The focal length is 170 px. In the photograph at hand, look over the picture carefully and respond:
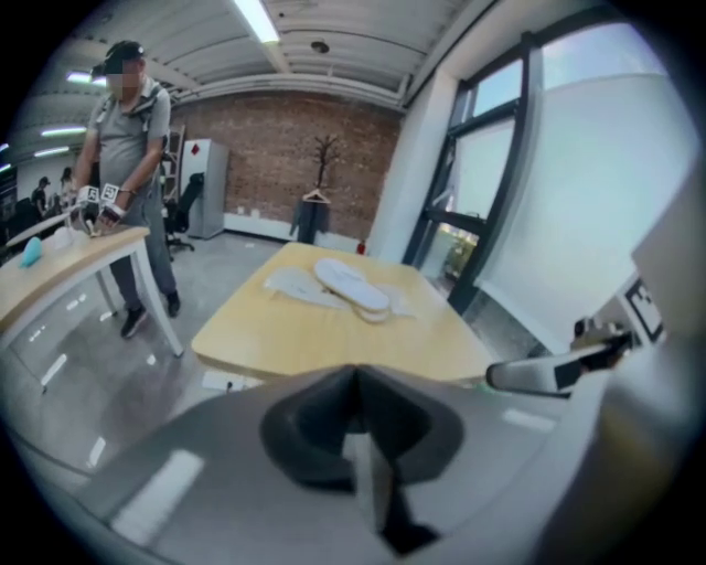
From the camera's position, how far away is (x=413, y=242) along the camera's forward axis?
167.1 cm

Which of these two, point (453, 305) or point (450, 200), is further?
point (450, 200)

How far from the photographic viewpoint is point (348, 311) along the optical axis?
36.6 cm

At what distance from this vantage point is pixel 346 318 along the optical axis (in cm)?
34.7

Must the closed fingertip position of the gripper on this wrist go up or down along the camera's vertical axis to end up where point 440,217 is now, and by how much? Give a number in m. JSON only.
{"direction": "up", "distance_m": 0.595}

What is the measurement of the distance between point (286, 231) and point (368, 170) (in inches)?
66.60

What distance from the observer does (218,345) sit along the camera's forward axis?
0.667ft

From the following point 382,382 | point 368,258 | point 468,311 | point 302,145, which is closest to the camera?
point 382,382

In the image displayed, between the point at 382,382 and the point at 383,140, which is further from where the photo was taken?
the point at 383,140

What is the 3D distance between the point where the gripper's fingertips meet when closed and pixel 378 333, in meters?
0.225

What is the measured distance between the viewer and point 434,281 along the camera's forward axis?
5.564 ft

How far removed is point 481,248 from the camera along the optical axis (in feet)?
2.458

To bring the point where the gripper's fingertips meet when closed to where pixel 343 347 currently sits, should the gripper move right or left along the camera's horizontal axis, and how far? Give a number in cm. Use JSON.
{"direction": "left", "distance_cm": 2.8}

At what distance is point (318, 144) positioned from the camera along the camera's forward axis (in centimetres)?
207.6

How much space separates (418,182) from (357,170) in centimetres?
130.2

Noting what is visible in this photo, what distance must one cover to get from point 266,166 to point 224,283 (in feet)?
6.622

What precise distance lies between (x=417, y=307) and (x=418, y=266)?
4.725 ft

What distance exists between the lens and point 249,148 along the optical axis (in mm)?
1991

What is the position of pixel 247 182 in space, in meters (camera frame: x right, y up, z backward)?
(-1.797, 1.653, -2.254)

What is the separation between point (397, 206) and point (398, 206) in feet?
0.035

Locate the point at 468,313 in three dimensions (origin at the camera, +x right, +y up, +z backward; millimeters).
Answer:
(701, -204, -903)

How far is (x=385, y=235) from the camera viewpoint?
172.7cm

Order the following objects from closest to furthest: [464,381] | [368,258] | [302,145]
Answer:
1. [464,381]
2. [368,258]
3. [302,145]

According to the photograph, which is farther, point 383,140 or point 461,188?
point 383,140

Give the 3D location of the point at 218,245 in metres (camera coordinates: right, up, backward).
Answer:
(-2.086, 0.547, -2.100)

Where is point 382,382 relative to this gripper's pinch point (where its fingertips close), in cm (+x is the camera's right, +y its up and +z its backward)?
(0.7, -0.4, 2.6)

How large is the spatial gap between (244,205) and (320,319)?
3130 millimetres
